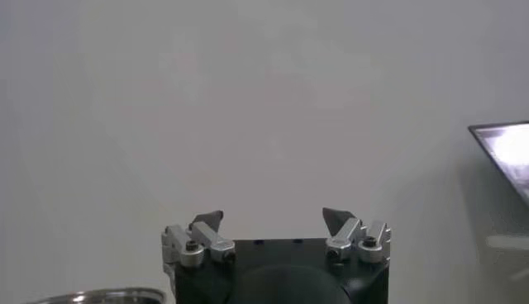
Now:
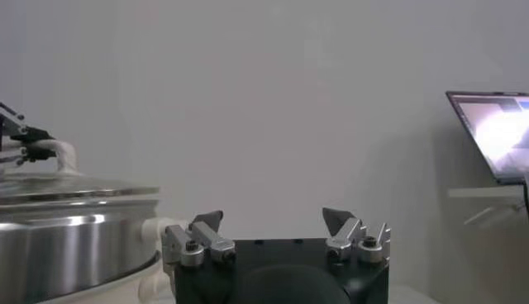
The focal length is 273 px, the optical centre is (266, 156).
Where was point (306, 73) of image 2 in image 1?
[315, 118]
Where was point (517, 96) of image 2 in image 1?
out of view
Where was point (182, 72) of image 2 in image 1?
[187, 127]
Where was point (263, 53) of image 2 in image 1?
[268, 101]
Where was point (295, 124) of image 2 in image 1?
[307, 174]
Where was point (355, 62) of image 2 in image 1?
[366, 103]
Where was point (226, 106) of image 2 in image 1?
[234, 159]
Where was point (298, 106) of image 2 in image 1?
[309, 155]
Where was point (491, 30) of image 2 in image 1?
[510, 58]
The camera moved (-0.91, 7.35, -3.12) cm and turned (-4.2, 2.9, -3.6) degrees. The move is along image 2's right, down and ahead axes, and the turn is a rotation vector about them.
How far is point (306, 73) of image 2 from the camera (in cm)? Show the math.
Same point in image 1: (315, 118)
Lens distortion: small
With the camera's turn undone = (315, 118) rotated by (4.2, -2.9, 3.6) degrees = (304, 101)
Parallax in y = 101 - 73 = 28 px
Pixels from centre = 101 - 156 = -55 px
Depth = (focal length * move down - pixels from centre * move ahead) / parallax = (273 * 7.35 - (-55) * (-3.12)) / 28 = (2006.55 - 171.6) / 28 = 1834.95 / 28 = 65.5 cm
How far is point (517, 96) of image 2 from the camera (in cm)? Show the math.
Same point in image 1: out of view, so can't triangulate
Estimated depth ~ 61.8 cm
